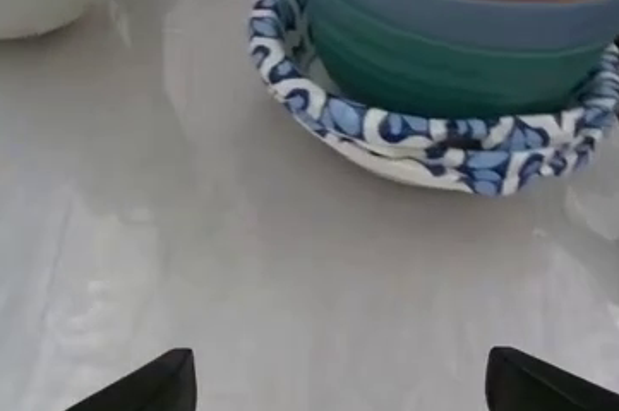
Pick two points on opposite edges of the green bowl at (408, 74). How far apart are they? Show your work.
True span: about 12.0 cm
Edges: (312, 28), (567, 95)
Apparent span = sqrt((567 - 312)^2 + (95 - 28)^2) = 264 px
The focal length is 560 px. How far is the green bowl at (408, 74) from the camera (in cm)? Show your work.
Distance from the camera = focal length * true span / apparent span = 560 * 12.0 / 264 = 25.5 cm
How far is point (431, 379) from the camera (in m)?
0.23
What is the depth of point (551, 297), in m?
0.27
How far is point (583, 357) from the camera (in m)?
0.25
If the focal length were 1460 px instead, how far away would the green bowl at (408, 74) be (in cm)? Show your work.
Distance from the camera = focal length * true span / apparent span = 1460 * 12.0 / 264 = 66.4 cm
